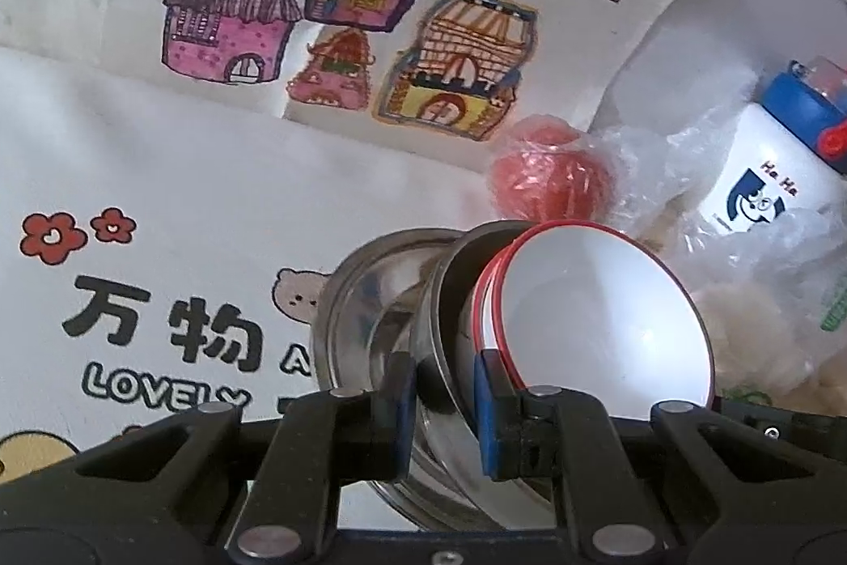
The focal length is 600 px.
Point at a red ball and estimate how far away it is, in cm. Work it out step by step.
Location: (546, 172)
Edge pixels: (489, 169), (607, 169)
Size in the image = 607 - 489 = 118 px
Actual size: about 7.4 cm
Depth = focal length * actual size / size in the image = 600 * 7.4 / 118 = 37.6 cm
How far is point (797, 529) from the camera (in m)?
0.054
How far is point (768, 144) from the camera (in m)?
0.365
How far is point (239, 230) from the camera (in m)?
0.292
